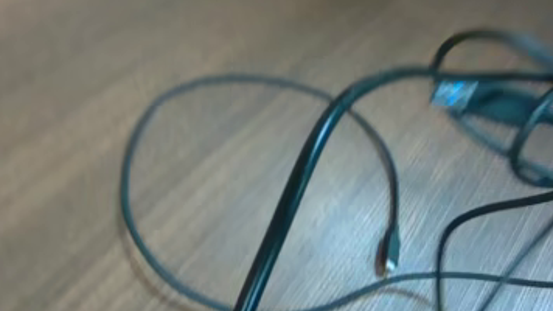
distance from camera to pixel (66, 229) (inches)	11.7
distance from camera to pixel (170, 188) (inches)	13.3
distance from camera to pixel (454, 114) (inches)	18.8
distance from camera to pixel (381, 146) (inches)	16.7
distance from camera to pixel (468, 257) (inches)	15.1
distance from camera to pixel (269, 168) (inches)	14.7
